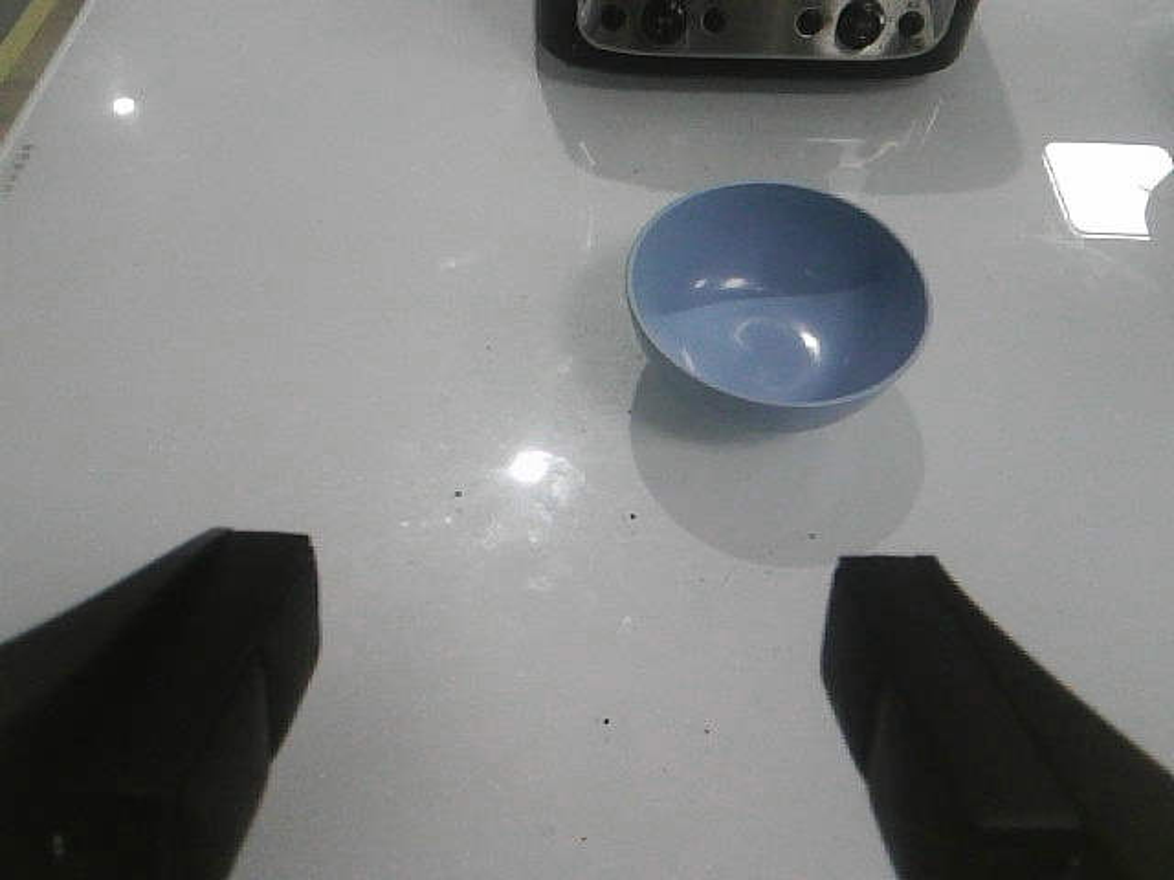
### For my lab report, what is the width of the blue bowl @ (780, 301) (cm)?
13.3 centimetres

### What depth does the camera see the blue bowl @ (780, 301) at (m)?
0.460 metres

